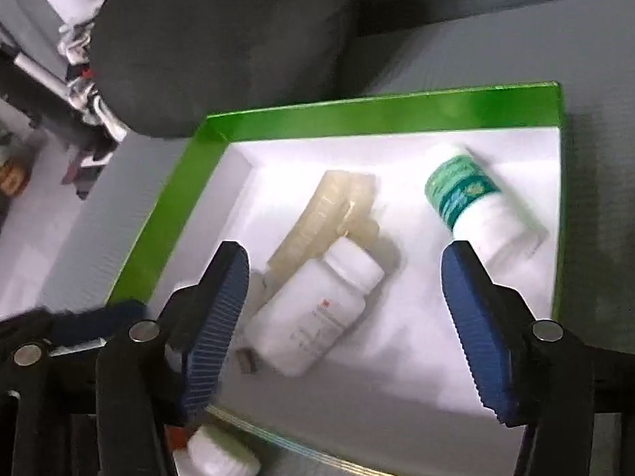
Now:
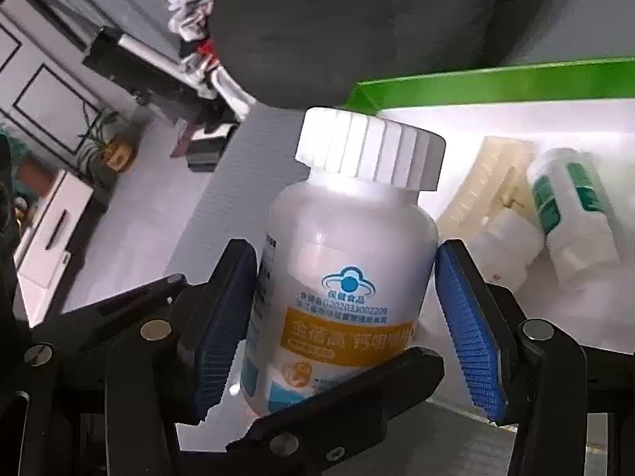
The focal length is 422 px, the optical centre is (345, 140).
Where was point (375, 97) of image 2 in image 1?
[224, 130]
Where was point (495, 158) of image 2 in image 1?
[337, 191]
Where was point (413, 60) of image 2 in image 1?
[265, 92]
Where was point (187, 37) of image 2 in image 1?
[73, 60]
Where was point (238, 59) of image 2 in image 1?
[111, 85]
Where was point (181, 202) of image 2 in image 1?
[69, 230]
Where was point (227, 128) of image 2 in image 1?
[110, 156]
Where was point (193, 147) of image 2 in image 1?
[82, 174]
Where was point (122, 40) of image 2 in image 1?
[18, 59]
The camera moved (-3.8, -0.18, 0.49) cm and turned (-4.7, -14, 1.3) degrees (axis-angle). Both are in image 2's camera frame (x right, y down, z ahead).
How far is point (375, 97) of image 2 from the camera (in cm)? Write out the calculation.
In image 1: (224, 130)
Lens distortion: small
Corrected for the turn = (224, 130) rotated by (4.7, 14, -1.3) degrees = (329, 98)
Shift in x = 329 - 375 = -46 px
Pixels from centre = 329 - 345 = -16 px
Depth = (focal length * move right - pixels from centre * move ahead) / shift = (422 * (-3.8) - (-16) * 0.49) / (-46) = (-1603.6 - (-7.84)) / (-46) = -1595.76 / (-46) = 34.7 cm
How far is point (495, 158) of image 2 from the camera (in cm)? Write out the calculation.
In image 1: (337, 191)
Lens distortion: too large to triangulate
Estimated depth ≈ 26.7 cm
